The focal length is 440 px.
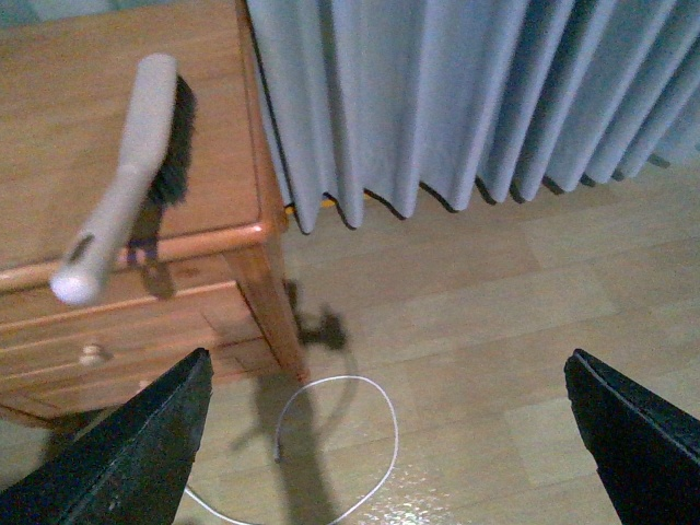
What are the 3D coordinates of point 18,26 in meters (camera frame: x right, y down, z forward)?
(-0.430, -0.313, 0.561)

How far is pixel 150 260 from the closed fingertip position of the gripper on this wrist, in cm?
32.1

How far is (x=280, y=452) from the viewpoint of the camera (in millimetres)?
757

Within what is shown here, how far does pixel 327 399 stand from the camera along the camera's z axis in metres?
0.801

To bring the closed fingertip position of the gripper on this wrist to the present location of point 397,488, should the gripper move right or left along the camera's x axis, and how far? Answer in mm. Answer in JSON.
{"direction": "right", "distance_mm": 71}

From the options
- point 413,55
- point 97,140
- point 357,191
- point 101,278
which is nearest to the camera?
point 101,278

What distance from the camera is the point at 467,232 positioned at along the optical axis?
99.3cm

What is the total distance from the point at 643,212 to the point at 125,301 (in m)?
1.071

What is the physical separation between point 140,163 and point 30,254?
13.0 cm

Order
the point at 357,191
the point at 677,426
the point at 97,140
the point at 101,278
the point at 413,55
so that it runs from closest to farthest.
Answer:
the point at 677,426 → the point at 101,278 → the point at 97,140 → the point at 413,55 → the point at 357,191

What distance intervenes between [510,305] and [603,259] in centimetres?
24.3

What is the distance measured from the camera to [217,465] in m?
0.749

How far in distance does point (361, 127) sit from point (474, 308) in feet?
1.397

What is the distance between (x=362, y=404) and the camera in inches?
31.29

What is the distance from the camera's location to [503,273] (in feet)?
3.061

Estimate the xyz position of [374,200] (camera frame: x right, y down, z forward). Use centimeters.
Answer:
(6.0, -16.3, 105.4)

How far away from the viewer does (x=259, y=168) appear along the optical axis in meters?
0.401

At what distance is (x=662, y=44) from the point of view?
2.505ft

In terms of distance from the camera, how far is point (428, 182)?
3.284ft

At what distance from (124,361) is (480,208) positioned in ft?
2.638

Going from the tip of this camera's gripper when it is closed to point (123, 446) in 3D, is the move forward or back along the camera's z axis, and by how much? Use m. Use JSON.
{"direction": "back", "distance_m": 0.032}

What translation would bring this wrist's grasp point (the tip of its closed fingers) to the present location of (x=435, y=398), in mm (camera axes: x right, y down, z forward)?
(149, 216, 694)

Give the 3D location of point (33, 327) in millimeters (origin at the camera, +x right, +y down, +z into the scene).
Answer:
(-319, 60, 435)

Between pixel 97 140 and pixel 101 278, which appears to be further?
pixel 97 140

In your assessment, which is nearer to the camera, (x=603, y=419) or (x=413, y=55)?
(x=603, y=419)

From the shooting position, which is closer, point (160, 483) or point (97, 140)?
point (160, 483)
